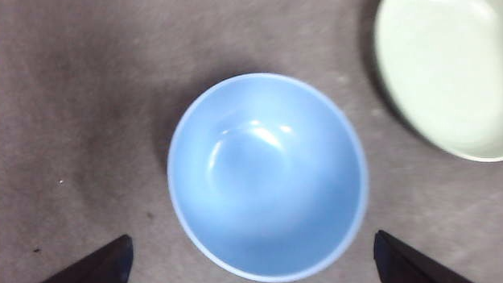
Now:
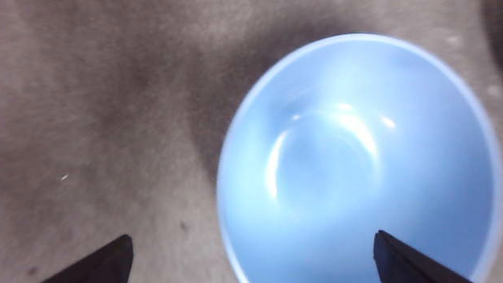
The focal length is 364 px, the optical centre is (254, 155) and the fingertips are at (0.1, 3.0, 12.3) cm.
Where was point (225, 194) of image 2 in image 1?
[177, 188]
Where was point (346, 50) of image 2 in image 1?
[253, 84]
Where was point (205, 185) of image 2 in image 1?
[164, 185]
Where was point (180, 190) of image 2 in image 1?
[146, 189]
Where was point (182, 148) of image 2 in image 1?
[147, 159]
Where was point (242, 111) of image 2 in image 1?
[181, 128]
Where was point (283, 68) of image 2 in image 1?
[208, 96]
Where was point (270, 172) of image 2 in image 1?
[210, 171]
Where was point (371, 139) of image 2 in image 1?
[281, 146]
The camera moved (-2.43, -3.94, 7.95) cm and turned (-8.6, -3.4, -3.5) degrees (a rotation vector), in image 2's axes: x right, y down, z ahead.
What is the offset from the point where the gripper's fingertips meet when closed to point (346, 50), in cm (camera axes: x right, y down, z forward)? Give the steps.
In image 1: (253, 84)
Lens distortion: small
Corrected for the turn = (253, 84) rotated by (8.6, 3.4, 3.5) degrees = (281, 26)
Disparity in x = 281 - 346 = -65 px
Pixels from centre = 281 - 254 = 27 px
Depth = (focal length · move right - pixels from centre · move ahead) / disparity = (364 · (-2.43) - 27 · 7.95) / (-65) = (-884.52 - 214.65) / (-65) = -1099.17 / (-65) = 16.9 cm
Right of the camera = (x - centre x) · depth / focal length = (346 - 254) · 16.9 / 364 = 4.3 cm
Down from the camera = (y - centre y) · depth / focal length = (50 - 155) · 16.9 / 364 = -4.9 cm
From the fingertips = (right, down, depth) - fingertips = (4.3, -4.9, 16.9) - (0.1, 3.0, 12.3) = (4.2, -7.9, 4.6) cm
If I closed now, would that point be between the fingertips? no
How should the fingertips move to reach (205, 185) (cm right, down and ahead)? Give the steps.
In image 1: (164, 185)
Lens distortion: small
Corrected for the turn = (164, 185) rotated by (8.6, 3.4, 3.5) degrees = (187, 125)
Disparity in y = 125 - 185 = -60 px
Pixels from centre = 125 - 155 = -30 px
Depth = (focal length · move down - pixels from centre · move ahead) / disparity = (364 · (-3.94) - (-30) · 7.95) / (-60) = (-1434.16 - (-238.5)) / (-60) = -1195.66 / (-60) = 19.9 cm
Right of the camera = (x - centre x) · depth / focal length = (205 - 254) · 19.9 / 364 = -2.7 cm
Down from the camera = (y - centre y) · depth / focal length = (185 - 155) · 19.9 / 364 = 1.6 cm
From the fingertips = (right, down, depth) - fingertips = (-2.7, 1.6, 19.9) - (0.1, 3.0, 12.3) = (-2.8, -1.4, 7.6) cm
If I closed now, would that point be between the fingertips? no
